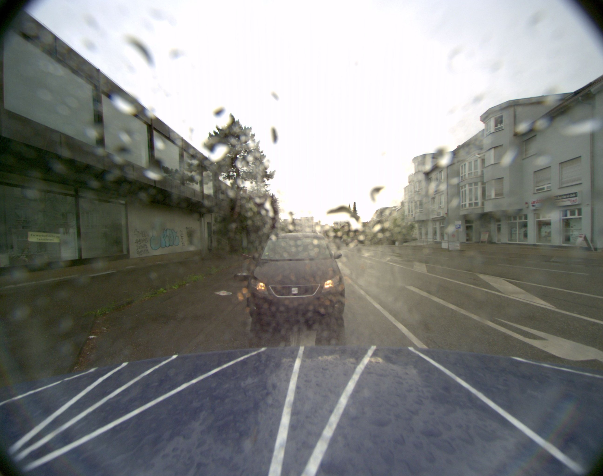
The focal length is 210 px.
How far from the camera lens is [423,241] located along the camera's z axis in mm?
29905

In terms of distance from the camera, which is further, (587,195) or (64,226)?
(587,195)

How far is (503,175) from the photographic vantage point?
18.0 meters

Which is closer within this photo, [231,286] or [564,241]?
[231,286]

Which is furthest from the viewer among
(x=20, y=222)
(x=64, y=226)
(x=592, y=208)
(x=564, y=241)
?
(x=564, y=241)

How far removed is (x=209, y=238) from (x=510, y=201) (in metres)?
25.4

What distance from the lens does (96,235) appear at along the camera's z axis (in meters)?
10.2

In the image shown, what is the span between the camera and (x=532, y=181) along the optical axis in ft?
54.7

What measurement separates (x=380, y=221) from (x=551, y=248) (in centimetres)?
5671

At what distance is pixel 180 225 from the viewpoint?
563 inches

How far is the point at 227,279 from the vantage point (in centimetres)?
863

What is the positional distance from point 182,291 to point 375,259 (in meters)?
12.2

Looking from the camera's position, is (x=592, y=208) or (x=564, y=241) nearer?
(x=592, y=208)

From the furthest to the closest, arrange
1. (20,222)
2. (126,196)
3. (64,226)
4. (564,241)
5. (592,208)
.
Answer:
(564,241), (592,208), (126,196), (64,226), (20,222)

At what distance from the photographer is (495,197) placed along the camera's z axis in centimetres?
1856

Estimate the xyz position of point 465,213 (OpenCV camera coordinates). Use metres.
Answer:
(16.73, -2.71, 21.79)

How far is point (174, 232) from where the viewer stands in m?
13.6

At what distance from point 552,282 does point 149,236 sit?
16.7 m

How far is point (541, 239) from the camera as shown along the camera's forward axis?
1658 centimetres

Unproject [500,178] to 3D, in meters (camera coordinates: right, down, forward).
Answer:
(17.02, -5.29, 18.23)

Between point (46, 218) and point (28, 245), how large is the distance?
15.2 metres

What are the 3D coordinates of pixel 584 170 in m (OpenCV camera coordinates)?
(17.33, -4.31, 13.02)

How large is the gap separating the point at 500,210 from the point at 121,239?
88.6 feet
